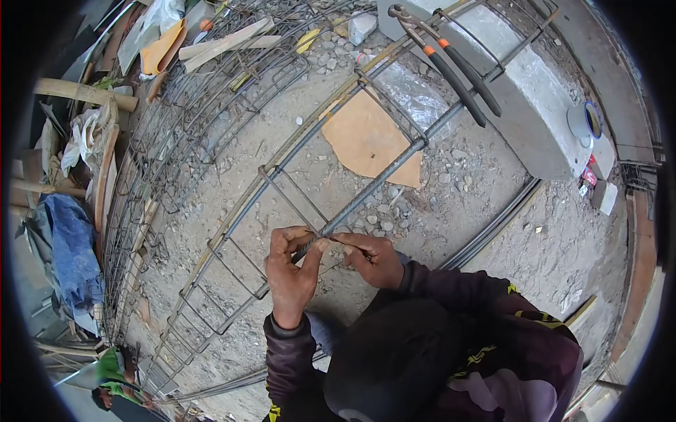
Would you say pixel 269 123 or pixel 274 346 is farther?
pixel 269 123

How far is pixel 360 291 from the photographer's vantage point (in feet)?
1.935

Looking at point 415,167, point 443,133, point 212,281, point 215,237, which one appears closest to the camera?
point 215,237

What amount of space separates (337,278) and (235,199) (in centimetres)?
38.5

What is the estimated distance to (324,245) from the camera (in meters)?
0.295

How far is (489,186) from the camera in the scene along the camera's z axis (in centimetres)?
48.0

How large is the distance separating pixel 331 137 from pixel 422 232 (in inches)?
13.33

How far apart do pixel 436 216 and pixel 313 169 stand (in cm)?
34.4

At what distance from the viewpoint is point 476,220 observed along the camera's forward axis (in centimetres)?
50.4

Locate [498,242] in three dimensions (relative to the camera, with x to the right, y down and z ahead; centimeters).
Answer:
(45.0, 7.2, 49.4)

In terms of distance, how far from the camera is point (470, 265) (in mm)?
522

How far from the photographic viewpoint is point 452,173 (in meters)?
0.504

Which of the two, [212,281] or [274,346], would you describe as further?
[212,281]

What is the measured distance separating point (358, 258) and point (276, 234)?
0.136 metres

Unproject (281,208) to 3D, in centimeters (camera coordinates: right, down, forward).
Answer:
(-16.6, -2.2, 58.9)

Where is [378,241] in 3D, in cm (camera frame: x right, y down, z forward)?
(5.8, 3.8, 32.7)

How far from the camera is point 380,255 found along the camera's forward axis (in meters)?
0.327

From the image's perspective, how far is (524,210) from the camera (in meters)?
0.464

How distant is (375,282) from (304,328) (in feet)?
0.436

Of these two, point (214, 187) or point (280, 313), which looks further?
point (214, 187)

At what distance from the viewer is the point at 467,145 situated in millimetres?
478

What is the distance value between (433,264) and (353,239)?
333 millimetres

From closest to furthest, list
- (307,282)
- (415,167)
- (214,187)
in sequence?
(307,282), (415,167), (214,187)
